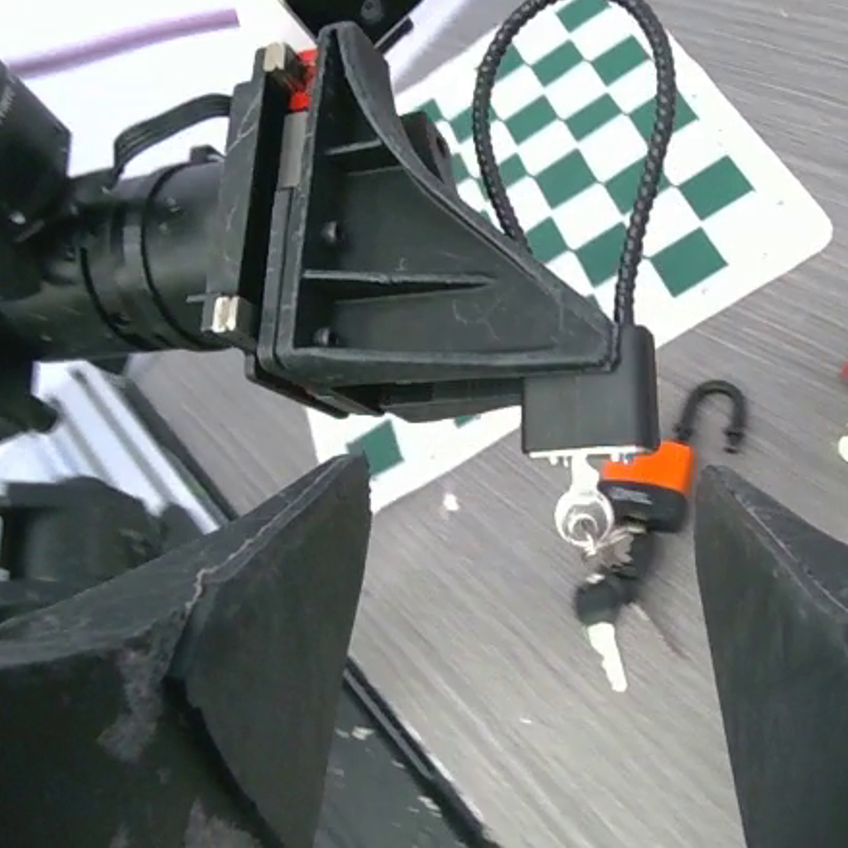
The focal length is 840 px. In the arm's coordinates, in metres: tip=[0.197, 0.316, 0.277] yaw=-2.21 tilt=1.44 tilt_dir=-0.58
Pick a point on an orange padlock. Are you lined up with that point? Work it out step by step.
Orange padlock: pixel (646, 485)
Going straight down, the gripper lands at: (799, 719)
Error right in the picture ≈ -0.052 m
Error up in the picture ≈ 0.106 m
Picture right, in the arm's axes = (cos(yaw), sin(yaw)) = (cos(-2.21), sin(-2.21)) = (-0.597, -0.803)
Picture up, in the arm's axes = (-sin(yaw), cos(yaw)) = (0.803, -0.597)
Move = error right × picture right + error up × picture up = -0.052 × (-0.597, -0.803) + 0.106 × (0.803, -0.597) = (0.116, -0.022) m
New position = tip + move = (0.197, 0.316) + (0.116, -0.022) = (0.313, 0.294) m
Length of the move = √(0.116² + (-0.022)²) = 0.118 m
Lined up (within 0.02 m)? 0.118 ≥ 0.02, so no
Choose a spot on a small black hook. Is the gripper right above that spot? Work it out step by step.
Small black hook: pixel (713, 385)
Going straight down, the gripper lands at: (799, 719)
Error right in the picture ≈ -0.017 m
Error up in the picture ≈ 0.163 m
Picture right, in the arm's axes = (cos(yaw), sin(yaw)) = (cos(-2.21), sin(-2.21)) = (-0.597, -0.803)
Picture up, in the arm's axes = (-sin(yaw), cos(yaw)) = (0.803, -0.597)
Move = error right × picture right + error up × picture up = -0.017 × (-0.597, -0.803) + 0.163 × (0.803, -0.597) = (0.141, -0.084) m
New position = tip + move = (0.197, 0.316) + (0.141, -0.084) = (0.338, 0.232) m
Length of the move = √(0.141² + (-0.084)²) = 0.164 m
Lined up (within 0.02 m)? 0.164 ≥ 0.02, so no
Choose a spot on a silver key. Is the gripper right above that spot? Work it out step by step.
Silver key: pixel (599, 634)
Going straight down, the gripper lands at: (799, 719)
Error right in the picture ≈ -0.088 m
Error up in the picture ≈ 0.044 m
Picture right, in the arm's axes = (cos(yaw), sin(yaw)) = (cos(-2.21), sin(-2.21)) = (-0.597, -0.803)
Picture up, in the arm's axes = (-sin(yaw), cos(yaw)) = (0.803, -0.597)
Move = error right × picture right + error up × picture up = -0.088 × (-0.597, -0.803) + 0.044 × (0.803, -0.597) = (0.088, 0.044) m
New position = tip + move = (0.197, 0.316) + (0.088, 0.044) = (0.285, 0.360) m
Length of the move = √(0.088² + 0.044²) = 0.098 m
Lined up (within 0.02 m)? 0.098 ≥ 0.02, so no
